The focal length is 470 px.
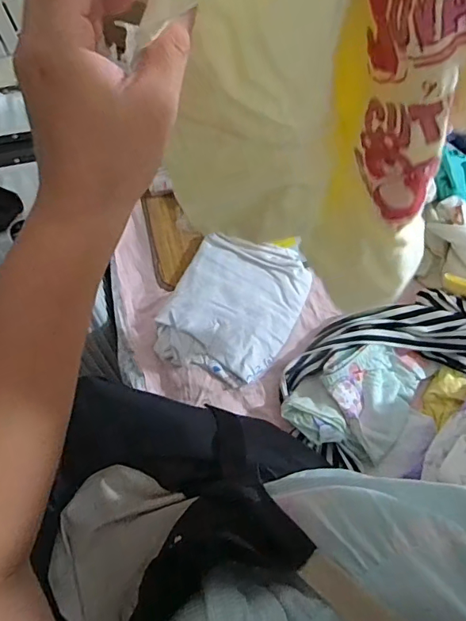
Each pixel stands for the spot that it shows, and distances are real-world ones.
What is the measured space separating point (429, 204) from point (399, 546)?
0.665 m

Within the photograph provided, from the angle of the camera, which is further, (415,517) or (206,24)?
(415,517)

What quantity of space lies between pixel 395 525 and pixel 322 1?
11.24 inches

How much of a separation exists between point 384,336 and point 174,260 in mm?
375

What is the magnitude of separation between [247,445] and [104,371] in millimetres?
273

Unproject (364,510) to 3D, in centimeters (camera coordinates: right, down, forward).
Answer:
(8.3, 12.6, 29.3)

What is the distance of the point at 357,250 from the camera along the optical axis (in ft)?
1.541

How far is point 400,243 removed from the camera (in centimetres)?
41.7

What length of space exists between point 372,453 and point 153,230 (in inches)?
20.43

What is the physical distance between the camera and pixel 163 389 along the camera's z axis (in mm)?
746

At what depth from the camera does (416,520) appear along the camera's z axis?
0.265 m

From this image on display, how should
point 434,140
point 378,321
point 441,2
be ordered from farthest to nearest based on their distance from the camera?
point 378,321 → point 434,140 → point 441,2

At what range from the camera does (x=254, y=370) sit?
731 millimetres

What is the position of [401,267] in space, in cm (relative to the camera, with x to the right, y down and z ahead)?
(16.8, -4.3, 46.3)

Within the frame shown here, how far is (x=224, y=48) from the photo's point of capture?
253mm

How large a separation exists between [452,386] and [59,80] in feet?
2.233

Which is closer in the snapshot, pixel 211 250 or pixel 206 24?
pixel 206 24

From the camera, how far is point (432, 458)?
611 mm

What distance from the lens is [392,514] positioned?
0.911 feet

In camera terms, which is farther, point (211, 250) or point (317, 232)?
point (211, 250)

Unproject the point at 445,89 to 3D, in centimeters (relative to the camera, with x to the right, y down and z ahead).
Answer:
(12.3, -12.8, 26.9)

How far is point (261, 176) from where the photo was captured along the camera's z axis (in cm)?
35.7

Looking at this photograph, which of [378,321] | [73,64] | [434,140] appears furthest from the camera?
[378,321]
